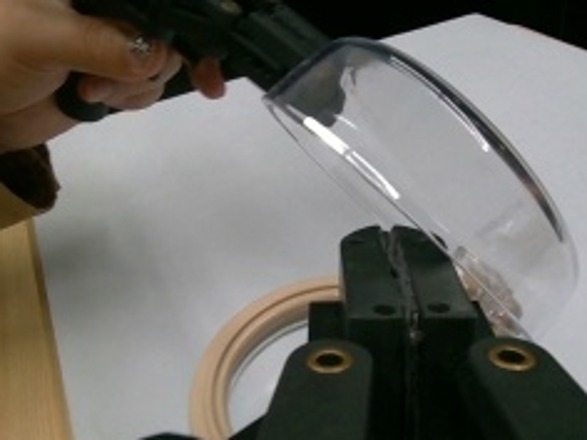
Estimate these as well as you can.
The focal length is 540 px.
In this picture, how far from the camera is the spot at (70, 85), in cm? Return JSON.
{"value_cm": 26.0}
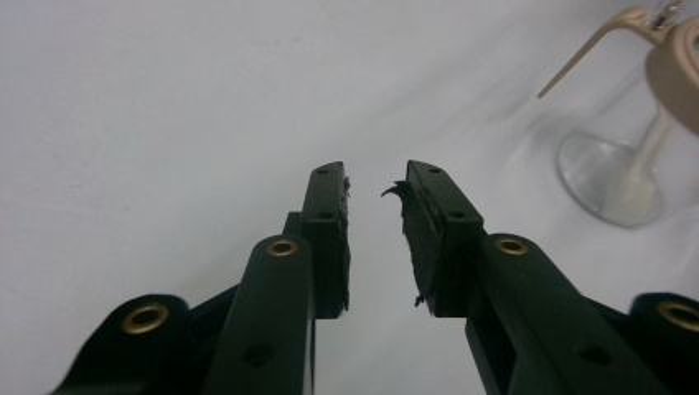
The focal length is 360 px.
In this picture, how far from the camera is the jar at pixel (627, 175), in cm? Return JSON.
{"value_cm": 24.4}
